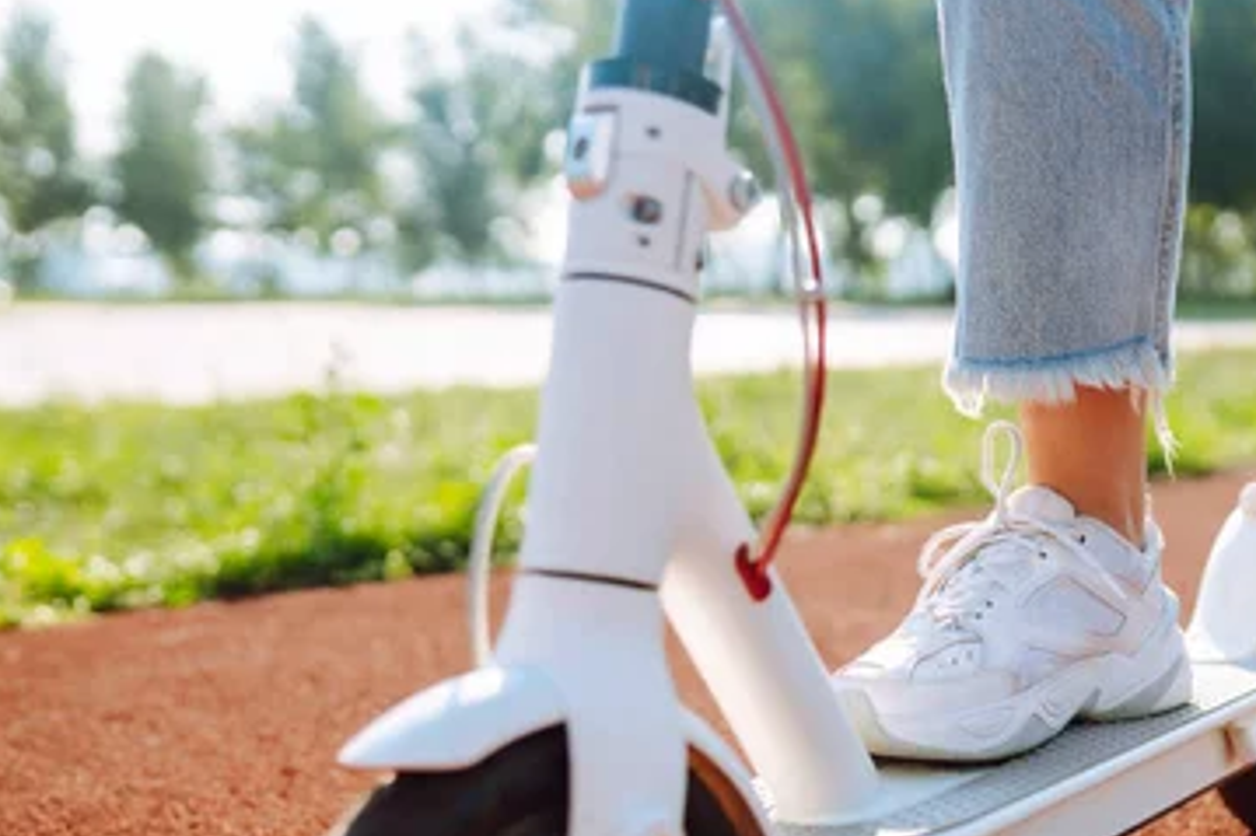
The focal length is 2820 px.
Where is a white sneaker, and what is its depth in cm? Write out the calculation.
Location: (1019, 631)
Endpoints: (851, 718), (1159, 561)
Size in pixels = sqrt((1159 - 851)**2 + (718 - 561)**2) = 346 px
Actual size ~ 19.7 cm
Depth = focal length * actual size / size in pixels = 2820 * 19.7 / 346 = 160.6 cm
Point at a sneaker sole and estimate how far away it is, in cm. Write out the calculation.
Location: (1030, 711)
Endpoints: (865, 743), (1191, 676)
Size in pixels = sqrt((1191 - 865)**2 + (743 - 676)**2) = 333 px
Actual size ~ 18.9 cm
Depth = focal length * actual size / size in pixels = 2820 * 18.9 / 333 = 160.1 cm
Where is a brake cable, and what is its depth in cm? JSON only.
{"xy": [802, 257], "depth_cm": 132.7}
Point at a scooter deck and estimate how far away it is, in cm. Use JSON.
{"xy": [1037, 806], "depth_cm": 148.5}
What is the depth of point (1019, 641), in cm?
158.5
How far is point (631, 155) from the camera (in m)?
1.258
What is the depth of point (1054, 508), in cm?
164.8
